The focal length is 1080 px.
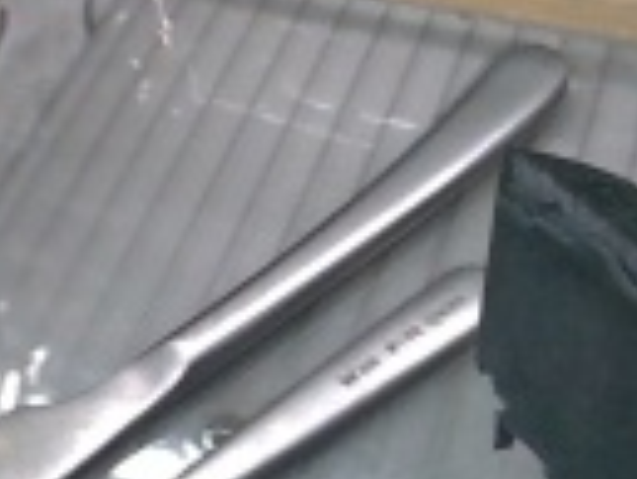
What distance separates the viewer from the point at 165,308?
0.736 ft

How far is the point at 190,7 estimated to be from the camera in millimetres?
274

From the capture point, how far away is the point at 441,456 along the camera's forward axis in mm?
204

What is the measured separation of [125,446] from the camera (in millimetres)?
207

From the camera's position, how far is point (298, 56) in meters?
0.261

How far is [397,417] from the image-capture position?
0.208 metres

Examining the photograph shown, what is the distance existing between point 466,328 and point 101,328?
72 mm

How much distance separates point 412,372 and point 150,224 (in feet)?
0.215

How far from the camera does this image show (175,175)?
0.243m

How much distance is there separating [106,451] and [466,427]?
6.7 centimetres

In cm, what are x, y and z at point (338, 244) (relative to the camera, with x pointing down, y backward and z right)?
(0.1, -22.2, 0.3)

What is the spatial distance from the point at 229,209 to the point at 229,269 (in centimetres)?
1.5

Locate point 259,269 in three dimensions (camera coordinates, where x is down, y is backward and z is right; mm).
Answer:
(6, -221, -13)

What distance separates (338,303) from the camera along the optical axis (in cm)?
22.3

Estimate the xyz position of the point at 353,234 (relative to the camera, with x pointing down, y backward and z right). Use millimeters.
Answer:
(-1, -224, 6)

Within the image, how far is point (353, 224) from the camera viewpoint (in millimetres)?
225
